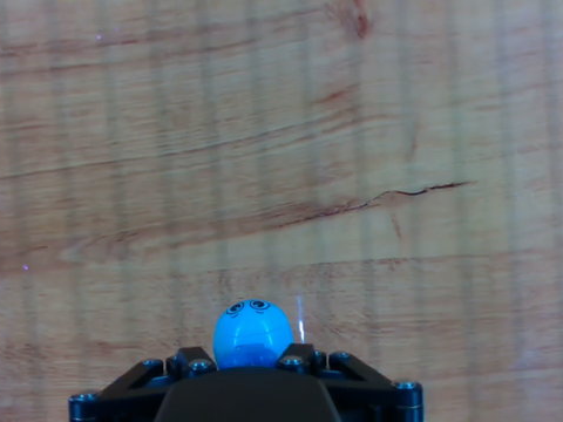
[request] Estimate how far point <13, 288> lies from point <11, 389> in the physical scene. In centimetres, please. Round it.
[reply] 8 cm
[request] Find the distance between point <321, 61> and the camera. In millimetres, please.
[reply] 436 mm
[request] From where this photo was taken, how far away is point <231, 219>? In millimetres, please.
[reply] 436 mm
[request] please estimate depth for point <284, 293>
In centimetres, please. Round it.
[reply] 44 cm
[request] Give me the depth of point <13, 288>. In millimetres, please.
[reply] 424 mm
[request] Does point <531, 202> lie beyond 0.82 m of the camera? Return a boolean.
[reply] false
